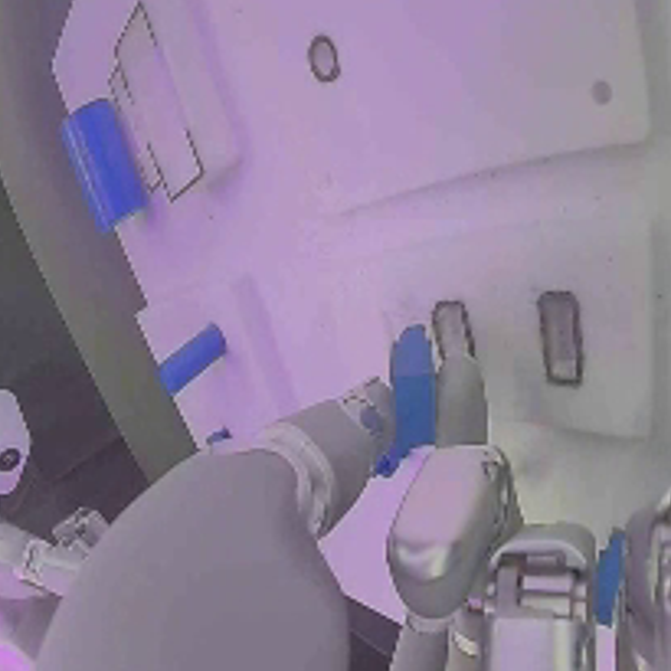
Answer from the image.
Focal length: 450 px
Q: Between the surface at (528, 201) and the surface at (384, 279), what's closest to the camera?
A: the surface at (528, 201)
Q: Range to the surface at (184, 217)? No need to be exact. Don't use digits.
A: ten inches
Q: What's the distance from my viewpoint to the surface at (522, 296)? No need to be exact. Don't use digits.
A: five inches
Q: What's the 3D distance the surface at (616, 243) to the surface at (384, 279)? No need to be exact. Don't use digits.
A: three inches
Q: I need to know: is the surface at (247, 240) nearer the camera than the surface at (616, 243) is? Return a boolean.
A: false
